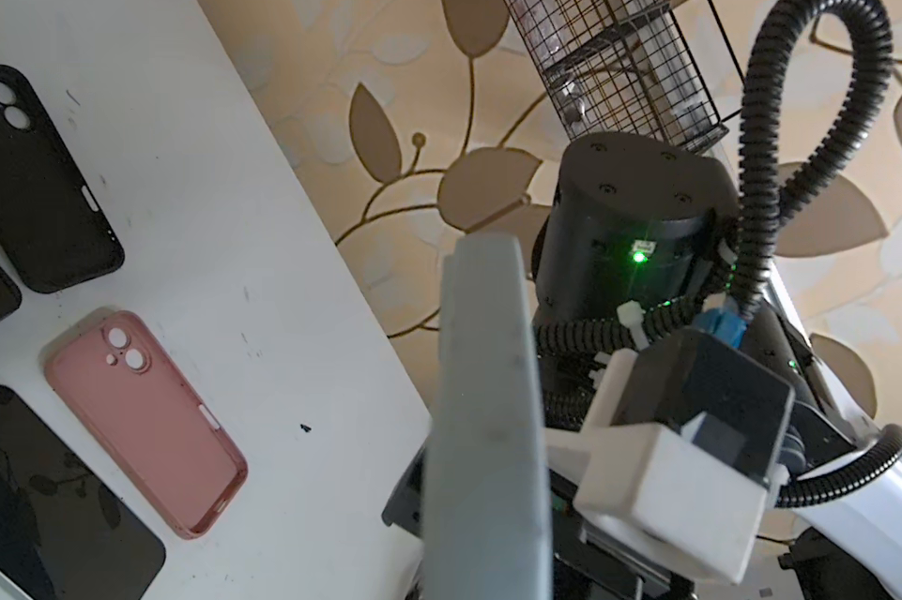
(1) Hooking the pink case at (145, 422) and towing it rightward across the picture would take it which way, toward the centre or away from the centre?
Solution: toward the centre
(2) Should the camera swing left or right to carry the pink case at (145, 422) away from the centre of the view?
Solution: right
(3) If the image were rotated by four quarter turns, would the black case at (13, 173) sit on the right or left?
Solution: left
